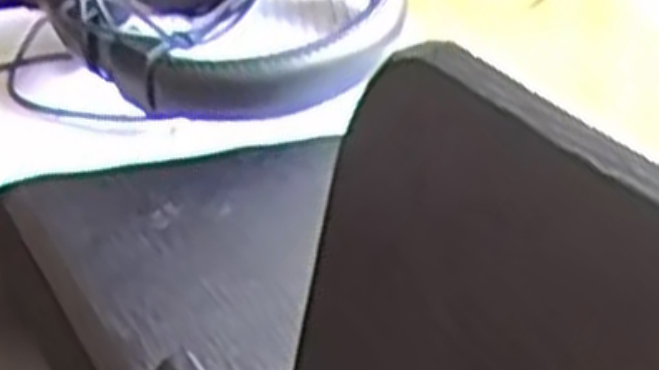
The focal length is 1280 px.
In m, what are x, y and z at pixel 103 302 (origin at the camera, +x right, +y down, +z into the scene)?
(-0.084, 0.044, 0.477)

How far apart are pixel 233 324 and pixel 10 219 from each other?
174mm

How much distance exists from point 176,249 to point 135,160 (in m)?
0.09

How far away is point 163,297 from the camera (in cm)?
47.3

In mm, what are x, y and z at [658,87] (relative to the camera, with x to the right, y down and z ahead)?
(183, -55, 724)

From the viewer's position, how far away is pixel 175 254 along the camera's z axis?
0.50 meters

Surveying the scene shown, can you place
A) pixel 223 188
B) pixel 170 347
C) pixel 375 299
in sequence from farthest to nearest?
pixel 223 188, pixel 170 347, pixel 375 299

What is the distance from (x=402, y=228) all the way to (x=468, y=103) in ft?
0.15

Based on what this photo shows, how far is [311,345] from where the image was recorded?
400 millimetres

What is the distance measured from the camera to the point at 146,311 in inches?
18.34

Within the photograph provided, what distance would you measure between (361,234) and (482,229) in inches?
2.32

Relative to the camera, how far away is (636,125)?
72.9cm

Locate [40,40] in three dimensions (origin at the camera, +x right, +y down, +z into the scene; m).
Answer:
(-0.160, -0.080, 0.706)

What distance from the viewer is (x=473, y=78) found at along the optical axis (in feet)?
1.07

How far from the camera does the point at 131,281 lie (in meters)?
0.49

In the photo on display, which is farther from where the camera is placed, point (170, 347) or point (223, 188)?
point (223, 188)

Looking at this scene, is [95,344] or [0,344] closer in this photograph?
[95,344]

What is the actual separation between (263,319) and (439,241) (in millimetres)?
126

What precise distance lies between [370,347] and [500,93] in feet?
0.31

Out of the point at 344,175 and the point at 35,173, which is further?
the point at 35,173

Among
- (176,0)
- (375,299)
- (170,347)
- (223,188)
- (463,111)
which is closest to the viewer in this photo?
(463,111)

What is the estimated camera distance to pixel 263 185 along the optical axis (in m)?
0.54

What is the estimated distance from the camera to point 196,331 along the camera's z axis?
45.0 centimetres
